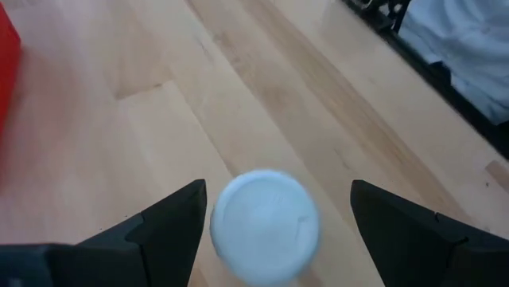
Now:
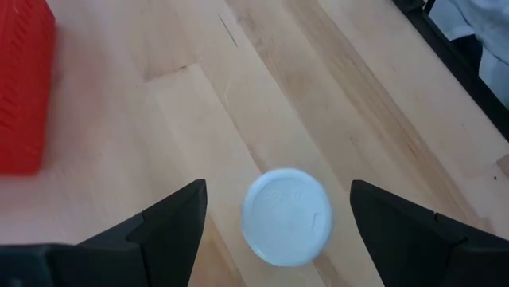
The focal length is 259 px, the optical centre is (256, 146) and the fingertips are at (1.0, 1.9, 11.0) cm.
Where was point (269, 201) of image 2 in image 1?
[246, 204]
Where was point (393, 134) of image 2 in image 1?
[377, 142]
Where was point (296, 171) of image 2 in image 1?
[277, 174]
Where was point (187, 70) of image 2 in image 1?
[161, 88]
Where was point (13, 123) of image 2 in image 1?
out of view
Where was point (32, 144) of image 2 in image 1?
out of view
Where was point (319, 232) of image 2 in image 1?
[306, 238]
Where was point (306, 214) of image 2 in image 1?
[290, 218]
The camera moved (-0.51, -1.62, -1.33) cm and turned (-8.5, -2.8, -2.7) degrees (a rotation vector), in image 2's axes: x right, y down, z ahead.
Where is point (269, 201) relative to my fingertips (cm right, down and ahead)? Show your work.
In image 1: (246, 204)
Lens distortion: small
Without the rotation = (246, 204) rotated by (8.5, 2.8, 2.7) degrees = (257, 164)
Parallax in y = 164 - 201 = -37 px
Pixels from centre = 164 - 146 = 18 px
Depth = (focal length * move down - pixels from centre * move ahead) / parallax = (259 * (-1.62) - 18 * (-1.33)) / (-37) = (-419.58 - (-23.94)) / (-37) = -395.64 / (-37) = 10.7 cm
Right of the camera = (x - centre x) * depth / focal length = (269 - 256) * 10.7 / 259 = 0.5 cm
Down from the camera = (y - centre y) * depth / focal length = (201 - 146) * 10.7 / 259 = 2.3 cm
From the fingertips = (right, down, depth) - fingertips = (0.5, 2.3, 10.7) - (1.0, 1.9, 11.0) = (-0.5, 0.4, -0.3) cm
Would closing now pinch that exact spot? yes
